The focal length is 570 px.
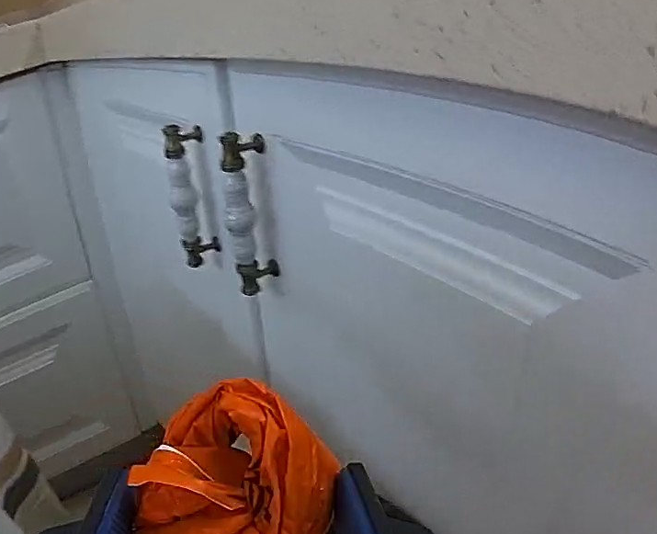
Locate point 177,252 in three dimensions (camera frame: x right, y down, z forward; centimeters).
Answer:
(-14.9, -1.6, 55.1)

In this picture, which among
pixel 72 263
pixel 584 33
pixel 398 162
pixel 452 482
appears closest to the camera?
pixel 584 33

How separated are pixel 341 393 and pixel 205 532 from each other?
30.7cm

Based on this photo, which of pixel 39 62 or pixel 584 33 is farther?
pixel 39 62

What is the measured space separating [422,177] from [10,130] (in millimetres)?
581

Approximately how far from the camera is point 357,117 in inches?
11.13

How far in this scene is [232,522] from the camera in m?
0.095

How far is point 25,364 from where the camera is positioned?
738mm

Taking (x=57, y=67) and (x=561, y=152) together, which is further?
(x=57, y=67)

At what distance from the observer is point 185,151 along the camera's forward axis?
41.6cm

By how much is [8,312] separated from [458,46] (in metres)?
0.721

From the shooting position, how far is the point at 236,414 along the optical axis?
107 millimetres

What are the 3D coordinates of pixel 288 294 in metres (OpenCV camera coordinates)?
(-0.029, 0.020, 0.408)

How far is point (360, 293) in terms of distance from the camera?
339mm

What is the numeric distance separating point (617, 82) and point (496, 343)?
14.9cm

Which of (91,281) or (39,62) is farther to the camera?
(91,281)

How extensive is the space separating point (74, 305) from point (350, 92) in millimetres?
633

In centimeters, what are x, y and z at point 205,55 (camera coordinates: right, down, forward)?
(-7.1, -13.1, 32.6)

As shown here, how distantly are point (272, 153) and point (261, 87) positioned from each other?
4.3 centimetres

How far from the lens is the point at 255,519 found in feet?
0.317

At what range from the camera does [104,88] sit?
1.809 ft

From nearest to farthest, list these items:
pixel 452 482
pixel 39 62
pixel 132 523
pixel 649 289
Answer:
pixel 132 523 < pixel 649 289 < pixel 452 482 < pixel 39 62

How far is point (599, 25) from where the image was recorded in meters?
0.141
